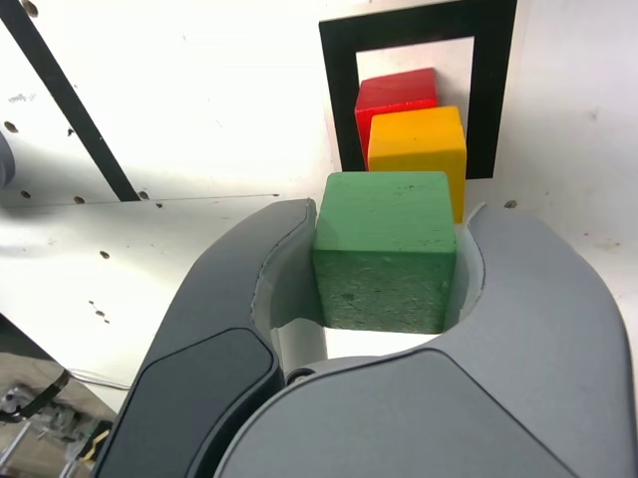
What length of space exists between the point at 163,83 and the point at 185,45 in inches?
1.21

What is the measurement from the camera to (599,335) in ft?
0.202

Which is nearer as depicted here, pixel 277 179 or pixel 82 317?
pixel 277 179

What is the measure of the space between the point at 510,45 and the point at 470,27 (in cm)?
2.3

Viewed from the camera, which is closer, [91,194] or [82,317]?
[91,194]

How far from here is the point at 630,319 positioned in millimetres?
318

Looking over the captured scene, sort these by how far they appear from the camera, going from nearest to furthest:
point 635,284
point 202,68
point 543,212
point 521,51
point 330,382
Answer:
point 330,382
point 521,51
point 202,68
point 543,212
point 635,284

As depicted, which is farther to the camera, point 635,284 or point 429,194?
point 635,284

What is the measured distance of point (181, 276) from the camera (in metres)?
0.377

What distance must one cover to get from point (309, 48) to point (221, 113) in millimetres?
72

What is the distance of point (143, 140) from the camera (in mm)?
276

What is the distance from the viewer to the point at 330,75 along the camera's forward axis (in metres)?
0.223

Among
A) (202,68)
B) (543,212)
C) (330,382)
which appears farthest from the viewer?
(543,212)

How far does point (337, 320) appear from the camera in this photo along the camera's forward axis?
0.399ft

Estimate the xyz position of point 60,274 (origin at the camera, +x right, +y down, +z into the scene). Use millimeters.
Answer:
(-273, 37, 412)

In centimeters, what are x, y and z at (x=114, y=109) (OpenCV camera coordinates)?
(-13.7, -8.9, 26.2)

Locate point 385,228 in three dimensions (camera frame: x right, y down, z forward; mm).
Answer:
(19, -3, 106)

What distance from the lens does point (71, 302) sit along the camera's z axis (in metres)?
0.448

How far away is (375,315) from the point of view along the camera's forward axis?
117 mm

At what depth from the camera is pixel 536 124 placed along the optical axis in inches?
8.78

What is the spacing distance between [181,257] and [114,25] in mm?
195

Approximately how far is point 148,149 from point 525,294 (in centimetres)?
27.6
